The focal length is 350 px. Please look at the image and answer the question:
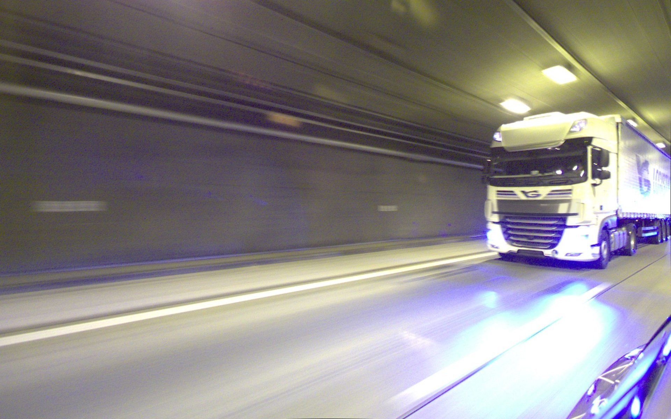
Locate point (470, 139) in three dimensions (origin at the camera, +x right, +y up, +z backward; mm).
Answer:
(7058, 3208, -17494)

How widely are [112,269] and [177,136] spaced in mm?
3353

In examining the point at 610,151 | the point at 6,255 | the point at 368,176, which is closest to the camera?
the point at 6,255

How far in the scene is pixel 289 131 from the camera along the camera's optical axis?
1051cm

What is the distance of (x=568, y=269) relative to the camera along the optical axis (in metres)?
8.24

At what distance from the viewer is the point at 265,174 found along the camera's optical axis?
33.8 feet

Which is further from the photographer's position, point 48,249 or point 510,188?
point 510,188

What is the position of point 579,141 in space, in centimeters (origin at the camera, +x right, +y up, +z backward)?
(594, 147, -828)

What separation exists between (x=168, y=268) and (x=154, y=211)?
5.03 ft

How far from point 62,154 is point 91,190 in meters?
0.87

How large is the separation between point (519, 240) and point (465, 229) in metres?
8.41

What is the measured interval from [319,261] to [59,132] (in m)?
6.44

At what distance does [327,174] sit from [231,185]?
3.50 meters

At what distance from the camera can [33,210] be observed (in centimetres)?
687

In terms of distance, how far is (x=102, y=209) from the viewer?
301 inches

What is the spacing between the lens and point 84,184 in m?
7.44

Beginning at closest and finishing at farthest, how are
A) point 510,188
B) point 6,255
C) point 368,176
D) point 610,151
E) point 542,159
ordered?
point 6,255 < point 610,151 < point 510,188 < point 542,159 < point 368,176

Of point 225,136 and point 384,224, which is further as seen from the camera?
point 384,224

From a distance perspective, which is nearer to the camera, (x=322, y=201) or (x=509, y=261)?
(x=509, y=261)

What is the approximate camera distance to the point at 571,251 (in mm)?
8435

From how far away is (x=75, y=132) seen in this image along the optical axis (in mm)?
7344

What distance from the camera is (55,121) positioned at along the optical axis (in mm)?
7136

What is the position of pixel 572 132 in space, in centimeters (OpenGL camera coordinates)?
(579, 169, -832)
